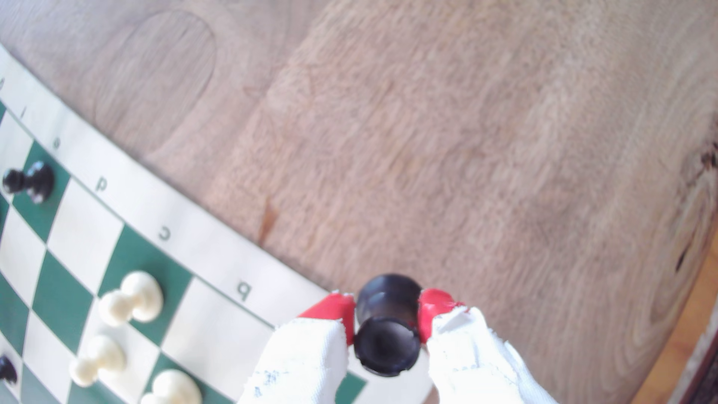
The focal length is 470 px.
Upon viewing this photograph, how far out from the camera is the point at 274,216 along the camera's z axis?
0.541 feet

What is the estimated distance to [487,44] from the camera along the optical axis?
6.66 inches

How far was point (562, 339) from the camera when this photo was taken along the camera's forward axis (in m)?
0.168

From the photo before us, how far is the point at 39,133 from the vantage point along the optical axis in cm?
16.1

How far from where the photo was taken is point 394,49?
0.168m

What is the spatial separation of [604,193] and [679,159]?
5.3 cm

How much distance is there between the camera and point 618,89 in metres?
0.171

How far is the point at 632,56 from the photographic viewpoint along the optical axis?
0.172m

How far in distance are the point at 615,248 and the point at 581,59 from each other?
3.22 inches

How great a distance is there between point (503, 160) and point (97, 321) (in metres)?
0.183

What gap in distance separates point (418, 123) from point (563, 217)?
6.7cm

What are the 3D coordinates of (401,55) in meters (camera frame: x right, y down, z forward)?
(0.009, -0.060, 0.168)

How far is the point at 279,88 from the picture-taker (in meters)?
0.166

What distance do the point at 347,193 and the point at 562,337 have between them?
0.104 m

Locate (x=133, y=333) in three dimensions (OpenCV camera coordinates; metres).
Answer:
(-0.101, 0.051, 0.161)

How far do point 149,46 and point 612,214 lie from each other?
0.210 meters

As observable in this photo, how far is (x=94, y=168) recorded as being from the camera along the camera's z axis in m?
0.162

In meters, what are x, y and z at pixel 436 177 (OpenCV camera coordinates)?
(0.022, -0.012, 0.167)
